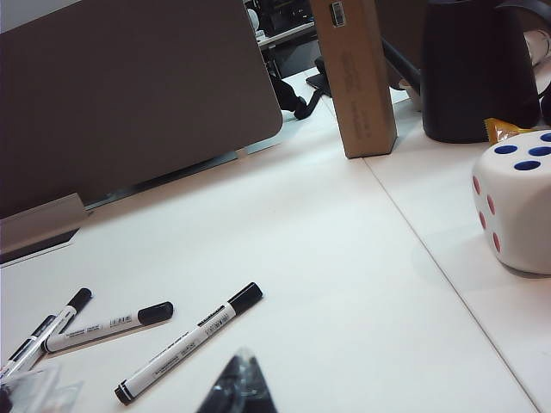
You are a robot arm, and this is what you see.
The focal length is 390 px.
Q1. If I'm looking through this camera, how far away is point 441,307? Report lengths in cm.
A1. about 29.6cm

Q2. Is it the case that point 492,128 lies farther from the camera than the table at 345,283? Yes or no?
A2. yes

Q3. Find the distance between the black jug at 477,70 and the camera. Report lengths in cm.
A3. about 48.4cm

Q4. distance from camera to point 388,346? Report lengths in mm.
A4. about 281mm

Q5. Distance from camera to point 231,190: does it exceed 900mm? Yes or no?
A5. no

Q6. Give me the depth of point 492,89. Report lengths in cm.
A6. about 48.4cm

